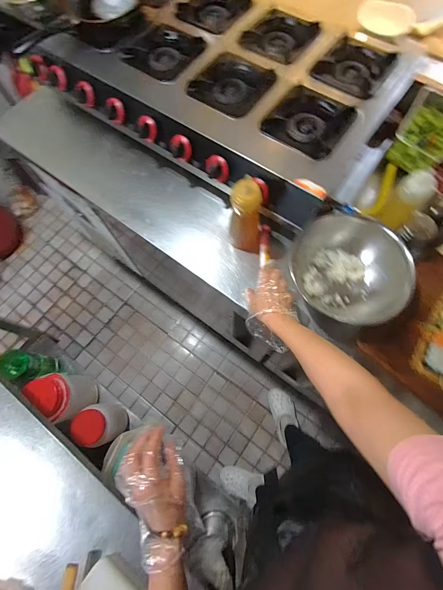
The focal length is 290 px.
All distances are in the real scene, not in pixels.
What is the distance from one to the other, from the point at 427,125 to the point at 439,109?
0.058 metres

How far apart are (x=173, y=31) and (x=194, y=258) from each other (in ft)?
2.089

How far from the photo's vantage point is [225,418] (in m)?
1.322

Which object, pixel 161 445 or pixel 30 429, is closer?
pixel 161 445

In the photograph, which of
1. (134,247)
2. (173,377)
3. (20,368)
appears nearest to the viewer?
(20,368)

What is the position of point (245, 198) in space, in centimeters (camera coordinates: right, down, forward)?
(4.9, -19.2, 57.5)

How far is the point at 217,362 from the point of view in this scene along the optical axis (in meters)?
1.408

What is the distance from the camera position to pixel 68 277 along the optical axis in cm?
159.6

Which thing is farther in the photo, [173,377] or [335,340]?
[173,377]

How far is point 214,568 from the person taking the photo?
840mm

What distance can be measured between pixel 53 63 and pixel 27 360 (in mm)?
1007

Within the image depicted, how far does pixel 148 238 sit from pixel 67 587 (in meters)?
0.708

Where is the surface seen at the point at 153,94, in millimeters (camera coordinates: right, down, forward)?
(-167, -492, 710)

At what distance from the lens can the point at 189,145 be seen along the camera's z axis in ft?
2.259

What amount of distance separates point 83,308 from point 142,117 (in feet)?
3.615

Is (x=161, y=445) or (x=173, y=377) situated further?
(x=173, y=377)

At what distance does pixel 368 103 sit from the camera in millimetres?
703

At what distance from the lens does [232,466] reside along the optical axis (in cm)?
122.6

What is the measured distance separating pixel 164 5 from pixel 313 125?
58.4 centimetres

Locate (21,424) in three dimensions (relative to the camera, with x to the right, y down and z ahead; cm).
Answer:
(-44.0, 28.6, 63.6)

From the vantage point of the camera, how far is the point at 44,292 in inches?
61.64

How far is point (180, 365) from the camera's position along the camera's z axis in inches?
55.95

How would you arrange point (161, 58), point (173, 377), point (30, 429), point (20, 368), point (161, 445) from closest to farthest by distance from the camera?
point (161, 445) → point (30, 429) → point (161, 58) → point (20, 368) → point (173, 377)
